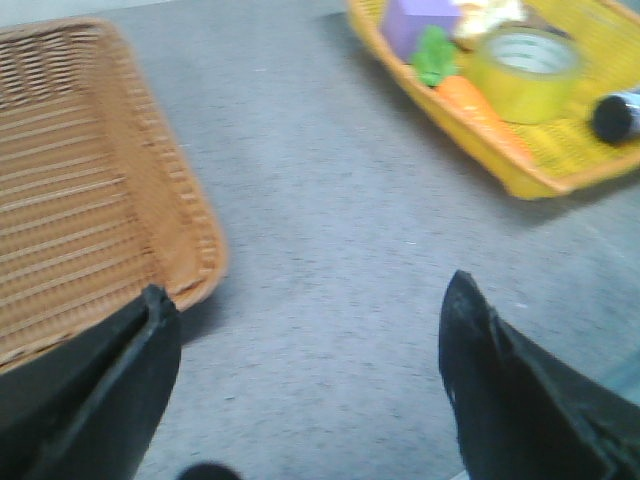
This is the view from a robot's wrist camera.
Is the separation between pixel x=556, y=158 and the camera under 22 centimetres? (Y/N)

N

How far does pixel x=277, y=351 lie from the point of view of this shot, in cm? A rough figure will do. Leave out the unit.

32

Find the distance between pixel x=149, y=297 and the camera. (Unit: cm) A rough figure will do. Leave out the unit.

10

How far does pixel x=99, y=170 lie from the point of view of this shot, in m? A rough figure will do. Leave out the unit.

0.40

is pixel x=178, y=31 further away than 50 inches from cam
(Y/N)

N

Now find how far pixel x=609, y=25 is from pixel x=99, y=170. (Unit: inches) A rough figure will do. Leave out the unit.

22

